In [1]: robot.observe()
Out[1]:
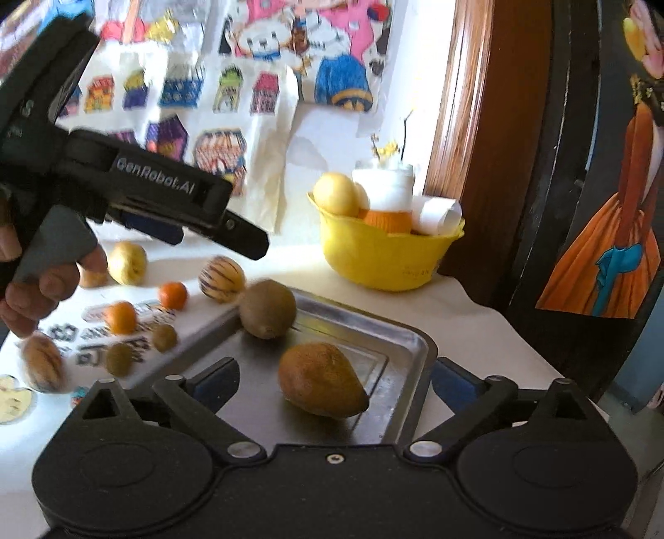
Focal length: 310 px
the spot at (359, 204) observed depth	36.4 cm
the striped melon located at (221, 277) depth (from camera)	31.2 cm
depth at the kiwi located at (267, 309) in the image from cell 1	27.4 cm
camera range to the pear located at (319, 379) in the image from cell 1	20.2 cm
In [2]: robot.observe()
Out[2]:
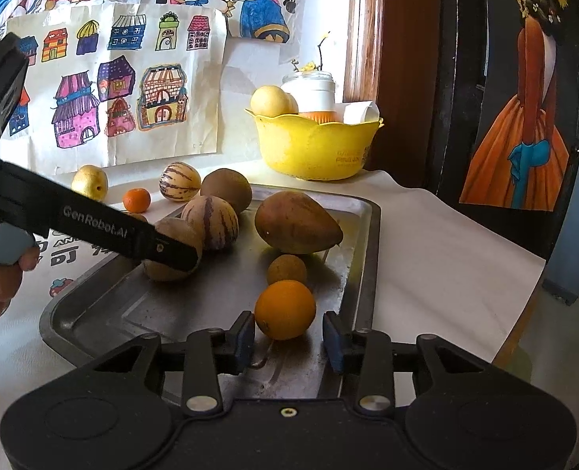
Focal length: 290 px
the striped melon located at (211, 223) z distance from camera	23.3 cm
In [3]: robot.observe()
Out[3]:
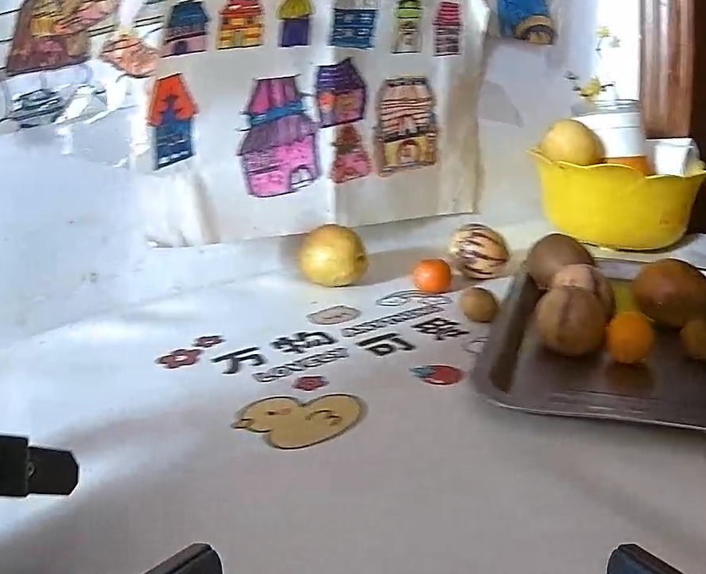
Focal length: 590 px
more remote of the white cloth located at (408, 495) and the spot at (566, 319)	The spot at (566, 319)
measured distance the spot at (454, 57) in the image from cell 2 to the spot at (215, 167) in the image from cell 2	57.8 cm
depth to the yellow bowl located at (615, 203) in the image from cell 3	56.3 cm
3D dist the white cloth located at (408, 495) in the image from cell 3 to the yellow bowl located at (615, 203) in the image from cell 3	43.2 cm
